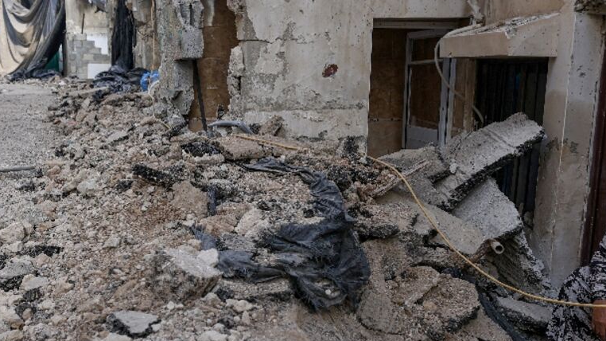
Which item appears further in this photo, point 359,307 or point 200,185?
point 200,185

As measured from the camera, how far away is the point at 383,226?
14.2 ft

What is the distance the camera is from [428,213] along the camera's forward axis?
189 inches

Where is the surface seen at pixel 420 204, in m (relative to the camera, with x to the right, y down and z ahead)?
(0.87, 0.25, 4.79)

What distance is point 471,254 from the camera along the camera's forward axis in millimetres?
4674

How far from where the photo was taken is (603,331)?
381cm

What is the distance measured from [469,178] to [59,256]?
3053 mm

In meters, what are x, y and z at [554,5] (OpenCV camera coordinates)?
(1.96, -1.27, 5.11)

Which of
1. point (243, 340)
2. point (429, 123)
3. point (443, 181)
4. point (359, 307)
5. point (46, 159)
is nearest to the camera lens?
point (243, 340)

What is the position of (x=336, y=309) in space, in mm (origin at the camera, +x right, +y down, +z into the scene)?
(174, 728, 3389)

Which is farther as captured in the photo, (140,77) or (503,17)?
(140,77)

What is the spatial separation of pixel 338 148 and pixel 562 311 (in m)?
2.32

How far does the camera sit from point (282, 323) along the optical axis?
9.41 feet

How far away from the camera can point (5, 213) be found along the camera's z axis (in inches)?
183

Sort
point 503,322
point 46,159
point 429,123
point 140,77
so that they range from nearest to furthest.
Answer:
point 503,322, point 46,159, point 429,123, point 140,77

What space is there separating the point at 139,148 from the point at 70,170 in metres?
0.64

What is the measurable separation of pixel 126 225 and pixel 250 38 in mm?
2961

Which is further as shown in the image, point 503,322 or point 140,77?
point 140,77

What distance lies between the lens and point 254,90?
657 centimetres

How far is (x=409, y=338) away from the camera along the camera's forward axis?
12.3 ft

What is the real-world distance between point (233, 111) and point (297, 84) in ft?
2.64

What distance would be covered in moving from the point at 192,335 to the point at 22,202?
289 cm

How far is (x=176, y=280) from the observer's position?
3.00 metres
